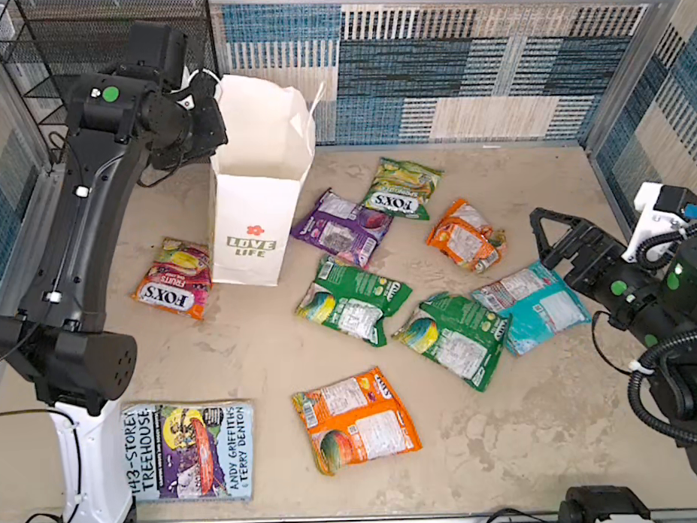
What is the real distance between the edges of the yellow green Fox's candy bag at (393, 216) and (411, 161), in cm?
14.4
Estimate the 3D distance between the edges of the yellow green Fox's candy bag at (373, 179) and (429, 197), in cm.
11.7
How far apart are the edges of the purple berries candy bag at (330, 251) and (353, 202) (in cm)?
11.1
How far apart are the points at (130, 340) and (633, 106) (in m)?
1.074
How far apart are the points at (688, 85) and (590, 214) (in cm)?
29.0
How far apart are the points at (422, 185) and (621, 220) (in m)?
0.428
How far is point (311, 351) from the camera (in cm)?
94.8
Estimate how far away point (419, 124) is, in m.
1.254
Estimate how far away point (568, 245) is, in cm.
60.1
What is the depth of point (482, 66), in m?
1.146
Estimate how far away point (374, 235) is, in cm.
106.3
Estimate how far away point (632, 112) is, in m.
1.150
